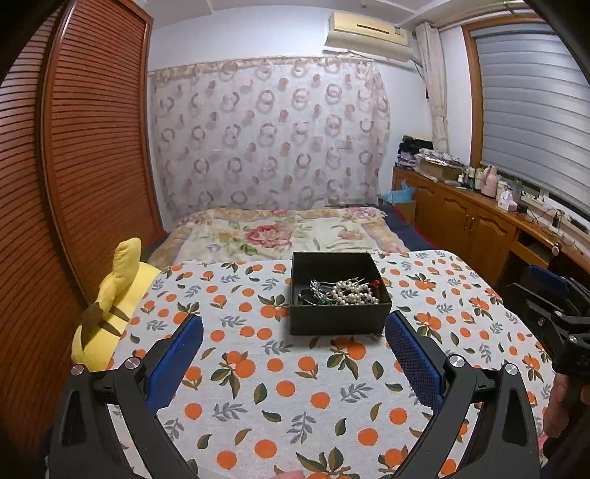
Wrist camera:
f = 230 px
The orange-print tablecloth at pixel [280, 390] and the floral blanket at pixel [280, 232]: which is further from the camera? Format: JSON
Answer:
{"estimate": "floral blanket"}
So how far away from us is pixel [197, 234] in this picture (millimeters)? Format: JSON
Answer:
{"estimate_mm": 1137}
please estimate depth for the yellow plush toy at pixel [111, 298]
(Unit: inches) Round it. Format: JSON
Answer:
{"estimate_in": 15}
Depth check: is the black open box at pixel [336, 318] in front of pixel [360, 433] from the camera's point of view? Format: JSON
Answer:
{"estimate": false}
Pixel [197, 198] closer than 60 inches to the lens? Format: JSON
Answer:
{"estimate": false}
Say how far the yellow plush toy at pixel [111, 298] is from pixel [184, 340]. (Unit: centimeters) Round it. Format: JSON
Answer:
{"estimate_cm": 49}
